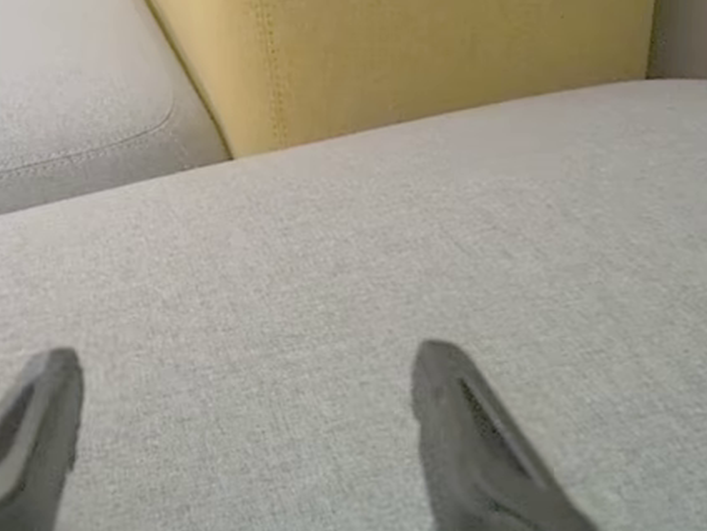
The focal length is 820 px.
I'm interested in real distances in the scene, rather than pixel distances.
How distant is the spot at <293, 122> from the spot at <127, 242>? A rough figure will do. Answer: Around 25 cm.
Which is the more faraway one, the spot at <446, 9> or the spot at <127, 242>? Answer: Farther: the spot at <446, 9>
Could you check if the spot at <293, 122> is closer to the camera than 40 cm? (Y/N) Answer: N
